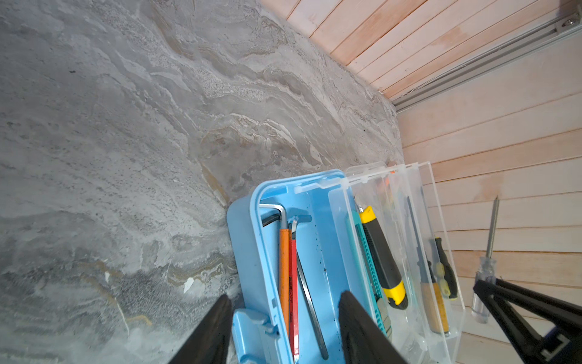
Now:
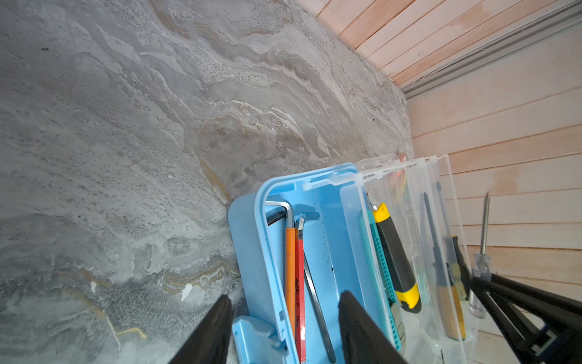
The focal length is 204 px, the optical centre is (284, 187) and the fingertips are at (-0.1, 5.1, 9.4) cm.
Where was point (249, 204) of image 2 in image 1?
[246, 205]
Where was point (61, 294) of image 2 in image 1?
[80, 282]
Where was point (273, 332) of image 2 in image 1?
[267, 320]
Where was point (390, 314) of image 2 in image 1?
[376, 308]
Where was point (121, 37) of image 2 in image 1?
[136, 60]
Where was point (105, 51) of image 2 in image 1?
[121, 72]
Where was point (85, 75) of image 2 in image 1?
[104, 92]
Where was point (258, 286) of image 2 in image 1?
[254, 283]
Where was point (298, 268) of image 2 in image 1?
[291, 266]
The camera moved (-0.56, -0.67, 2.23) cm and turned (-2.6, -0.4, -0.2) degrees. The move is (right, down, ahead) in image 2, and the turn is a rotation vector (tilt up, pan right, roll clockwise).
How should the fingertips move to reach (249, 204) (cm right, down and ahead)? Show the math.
In image 1: (246, 205)
Lens distortion: small
With the camera's turn undone = (246, 205) rotated by (2.6, 0.4, 0.2) degrees = (248, 196)
Disparity in y = 196 - 204 = -8 px, too small to triangulate
Estimated depth ≈ 17.0 cm
Right of the camera = (x - centre x) × depth / focal length = (249 - 284) × 17.0 / 204 = -2.9 cm
Down from the camera = (y - centre y) × depth / focal length = (204 - 187) × 17.0 / 204 = 1.4 cm
Offset = (right, down, depth) - fingertips = (-2.9, 1.4, 17.0) - (-0.1, 5.1, 9.4) = (-2.8, -3.7, 7.6) cm
Between the fingers? no
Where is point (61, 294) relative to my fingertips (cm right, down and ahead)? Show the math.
In image 1: (80, 282)
Lens distortion: small
With the camera's turn undone = (80, 282) rotated by (2.6, 0.4, 0.2) degrees = (86, 270)
Disparity in x = 86 - 61 = 25 px
Pixels from centre = 86 - 284 = -198 px
Depth = (focal length × move right - pixels from centre × move ahead) / disparity = (204 × (-0.56) - (-198) × 2.23) / 25 = (-114.24 - (-441.54)) / 25 = 327.3 / 25 = 13.1 cm
Right of the camera ≈ -14.4 cm
Down from the camera ≈ 6.4 cm
Offset = (right, down, depth) - fingertips = (-14.4, 6.4, 13.1) - (-0.1, 5.1, 9.4) = (-14.3, 1.3, 3.7) cm
Between the fingers? no
